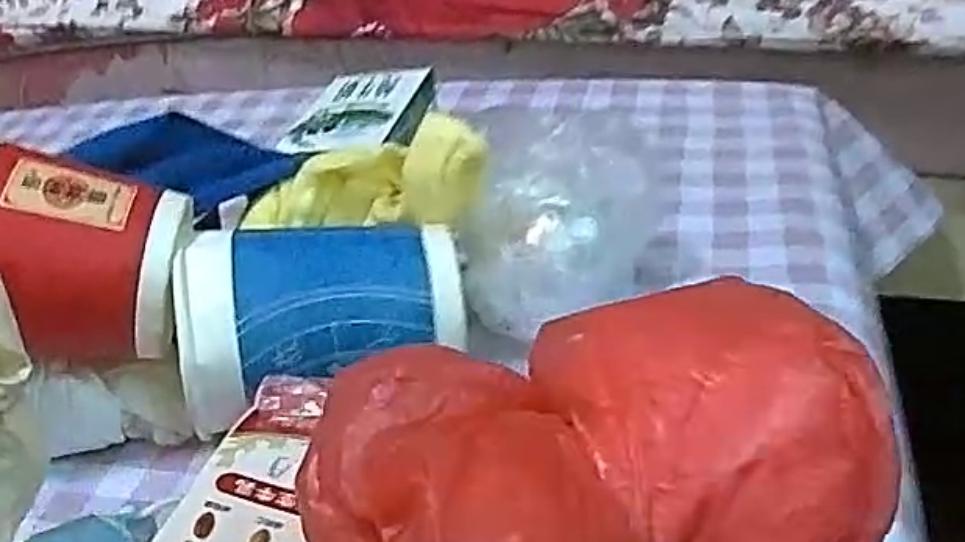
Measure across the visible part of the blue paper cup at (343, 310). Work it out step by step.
Real span ≈ 8.5 cm
Endpoints: (177, 339), (462, 290)
Apparent span = √((462 - 177)² + (339 - 290)²) = 289 px
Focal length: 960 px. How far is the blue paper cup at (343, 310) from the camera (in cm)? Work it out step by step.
Distance = focal length × real span / apparent span = 960 × 8.5 / 289 = 28.2 cm
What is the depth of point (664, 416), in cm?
12.5
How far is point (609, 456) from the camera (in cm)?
12.2
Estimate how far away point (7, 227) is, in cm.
24.6
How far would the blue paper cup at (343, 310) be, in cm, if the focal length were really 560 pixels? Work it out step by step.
Distance = focal length × real span / apparent span = 560 × 8.5 / 289 = 16.5 cm
